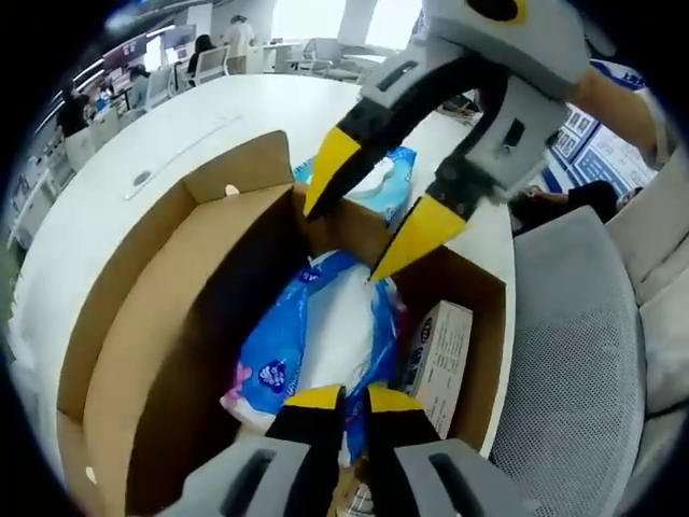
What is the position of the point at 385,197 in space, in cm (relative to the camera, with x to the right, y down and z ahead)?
(3.0, -8.1, 21.0)

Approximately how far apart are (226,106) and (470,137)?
602 millimetres

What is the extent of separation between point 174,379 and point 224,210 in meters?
0.121

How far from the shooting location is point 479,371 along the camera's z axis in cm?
11.3

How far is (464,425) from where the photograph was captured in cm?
9.8

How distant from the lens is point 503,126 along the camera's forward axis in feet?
0.199

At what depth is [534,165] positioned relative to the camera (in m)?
0.060

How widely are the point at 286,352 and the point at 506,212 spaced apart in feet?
1.346

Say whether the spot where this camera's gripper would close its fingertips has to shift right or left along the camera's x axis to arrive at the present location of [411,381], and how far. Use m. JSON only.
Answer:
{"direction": "right", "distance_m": 0.037}

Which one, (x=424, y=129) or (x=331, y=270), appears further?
(x=424, y=129)

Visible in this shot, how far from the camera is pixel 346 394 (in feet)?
0.358

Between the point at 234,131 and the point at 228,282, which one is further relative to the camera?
the point at 234,131

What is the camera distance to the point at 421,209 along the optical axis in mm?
83

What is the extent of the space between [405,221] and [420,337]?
0.087 m

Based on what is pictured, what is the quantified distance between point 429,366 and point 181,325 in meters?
0.129

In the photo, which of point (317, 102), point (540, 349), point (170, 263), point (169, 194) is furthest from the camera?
point (317, 102)

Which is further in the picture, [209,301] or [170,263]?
[170,263]

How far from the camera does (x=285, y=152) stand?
0.401 ft

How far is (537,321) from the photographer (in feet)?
0.730

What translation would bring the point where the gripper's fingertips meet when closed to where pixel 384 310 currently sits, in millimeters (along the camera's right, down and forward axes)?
(21, -32, 13)

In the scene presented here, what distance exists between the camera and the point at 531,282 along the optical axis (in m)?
0.254

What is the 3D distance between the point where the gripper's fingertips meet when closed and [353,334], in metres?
0.020

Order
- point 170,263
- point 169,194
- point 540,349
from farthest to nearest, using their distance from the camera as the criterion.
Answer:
1. point 540,349
2. point 169,194
3. point 170,263

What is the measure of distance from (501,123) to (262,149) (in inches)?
5.55

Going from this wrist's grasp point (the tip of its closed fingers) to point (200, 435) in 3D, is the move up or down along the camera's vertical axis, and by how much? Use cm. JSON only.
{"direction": "down", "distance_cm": 5.4}

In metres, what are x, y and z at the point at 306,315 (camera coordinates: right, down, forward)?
(-0.028, 0.020, 0.128)

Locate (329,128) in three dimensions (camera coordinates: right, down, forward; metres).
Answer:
(-0.045, -0.274, 0.342)
